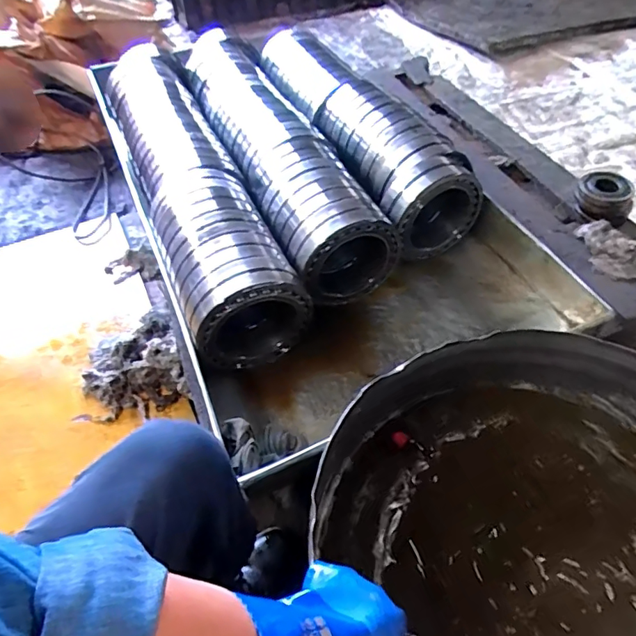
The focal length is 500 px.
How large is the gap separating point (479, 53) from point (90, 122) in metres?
1.533

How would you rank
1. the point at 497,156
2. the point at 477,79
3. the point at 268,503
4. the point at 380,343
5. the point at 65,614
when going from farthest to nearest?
the point at 477,79, the point at 497,156, the point at 380,343, the point at 268,503, the point at 65,614

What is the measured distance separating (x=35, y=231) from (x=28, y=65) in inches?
36.30

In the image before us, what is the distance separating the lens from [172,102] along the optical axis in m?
1.204

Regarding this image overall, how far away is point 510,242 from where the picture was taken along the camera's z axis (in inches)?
40.06

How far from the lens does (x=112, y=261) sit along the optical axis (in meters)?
1.230

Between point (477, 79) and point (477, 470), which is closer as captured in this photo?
point (477, 470)

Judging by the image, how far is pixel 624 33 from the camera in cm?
209.7

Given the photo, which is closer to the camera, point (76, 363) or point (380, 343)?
point (380, 343)

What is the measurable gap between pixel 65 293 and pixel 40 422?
0.376m

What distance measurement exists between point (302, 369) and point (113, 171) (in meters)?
1.073

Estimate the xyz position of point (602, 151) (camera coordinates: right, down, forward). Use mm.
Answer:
(885, -517, 1541)

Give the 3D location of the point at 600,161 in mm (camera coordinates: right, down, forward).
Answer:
(864, -479, 1516)

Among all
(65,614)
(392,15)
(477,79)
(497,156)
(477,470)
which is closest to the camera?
(65,614)

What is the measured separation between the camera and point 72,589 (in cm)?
24.5

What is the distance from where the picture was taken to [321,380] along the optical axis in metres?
0.877

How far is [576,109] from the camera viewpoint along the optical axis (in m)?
1.712

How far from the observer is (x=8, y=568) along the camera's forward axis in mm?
237

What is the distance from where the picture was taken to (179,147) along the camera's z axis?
3.448 feet

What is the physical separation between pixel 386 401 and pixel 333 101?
0.823 meters

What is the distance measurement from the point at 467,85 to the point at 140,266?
54.77 inches

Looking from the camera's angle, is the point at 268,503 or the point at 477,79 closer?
the point at 268,503

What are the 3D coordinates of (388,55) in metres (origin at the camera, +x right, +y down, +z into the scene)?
(0.296, -1.099, 2.077)
